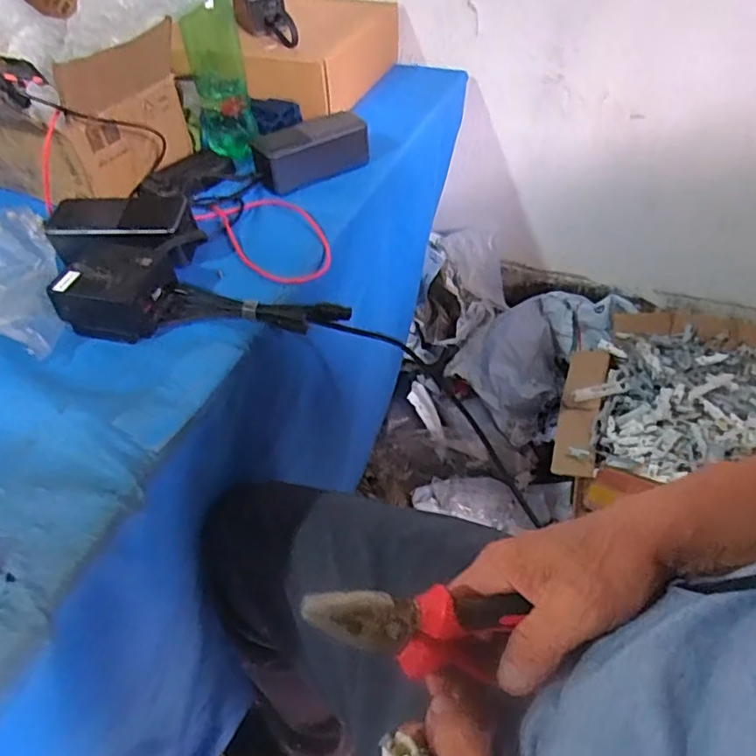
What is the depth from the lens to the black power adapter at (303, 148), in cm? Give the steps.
Opposite edges: (256, 169), (368, 133)
Real size across the line of sight ≈ 13.6 cm
Size in the image = √((368 − 256)² + (169 − 133)²) = 118 px
Focal length ≈ 580 px
Distance from the camera = focal length × real size ÷ size in the image = 580 × 13.6 ÷ 118 = 66.8 cm
